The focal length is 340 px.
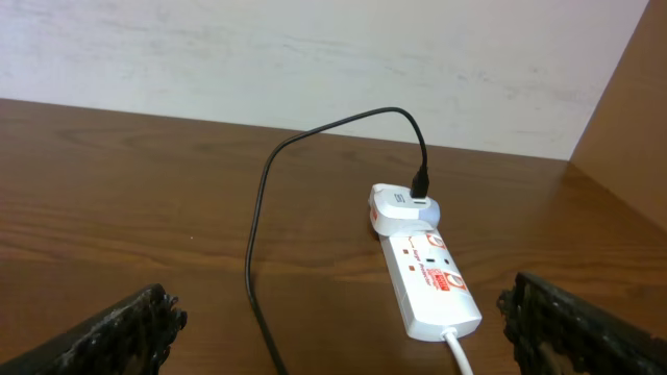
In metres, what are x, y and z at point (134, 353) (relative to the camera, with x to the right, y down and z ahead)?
(-0.044, 0.038, 0.075)

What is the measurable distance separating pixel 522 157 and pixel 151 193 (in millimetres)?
644

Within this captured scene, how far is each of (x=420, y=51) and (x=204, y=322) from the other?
505mm

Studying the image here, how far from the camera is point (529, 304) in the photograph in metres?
0.083

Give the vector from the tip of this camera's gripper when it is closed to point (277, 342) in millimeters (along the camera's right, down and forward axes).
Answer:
(-40, 85, 164)

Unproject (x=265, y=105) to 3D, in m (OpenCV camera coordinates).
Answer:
(-0.114, -0.140, 0.591)

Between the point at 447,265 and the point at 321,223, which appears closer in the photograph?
the point at 447,265

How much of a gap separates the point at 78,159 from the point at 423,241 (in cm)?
44.2

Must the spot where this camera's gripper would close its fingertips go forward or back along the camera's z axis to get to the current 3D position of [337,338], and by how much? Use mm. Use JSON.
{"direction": "forward", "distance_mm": 173}

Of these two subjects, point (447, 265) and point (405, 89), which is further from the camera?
point (405, 89)

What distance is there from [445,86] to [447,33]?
8.7 centimetres

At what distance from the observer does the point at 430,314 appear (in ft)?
0.902

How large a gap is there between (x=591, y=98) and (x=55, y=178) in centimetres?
84.1

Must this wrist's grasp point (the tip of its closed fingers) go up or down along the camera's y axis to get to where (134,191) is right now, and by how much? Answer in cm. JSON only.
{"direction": "up", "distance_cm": 2.9}

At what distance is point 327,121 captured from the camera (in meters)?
0.610

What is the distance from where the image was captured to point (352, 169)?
0.514 meters

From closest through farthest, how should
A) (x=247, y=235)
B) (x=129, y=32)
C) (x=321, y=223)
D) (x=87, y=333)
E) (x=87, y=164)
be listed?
1. (x=87, y=333)
2. (x=247, y=235)
3. (x=321, y=223)
4. (x=87, y=164)
5. (x=129, y=32)

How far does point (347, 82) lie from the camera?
577 millimetres

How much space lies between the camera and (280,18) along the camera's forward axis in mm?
523

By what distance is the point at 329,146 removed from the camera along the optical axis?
0.574 meters

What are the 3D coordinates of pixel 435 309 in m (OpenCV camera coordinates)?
(0.086, 0.102, 0.278)

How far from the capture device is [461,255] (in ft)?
1.248

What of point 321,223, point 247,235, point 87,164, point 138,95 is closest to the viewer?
point 247,235

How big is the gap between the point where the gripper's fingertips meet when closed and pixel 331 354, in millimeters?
186

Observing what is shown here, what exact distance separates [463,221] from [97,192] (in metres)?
0.445

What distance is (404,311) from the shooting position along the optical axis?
29.1cm
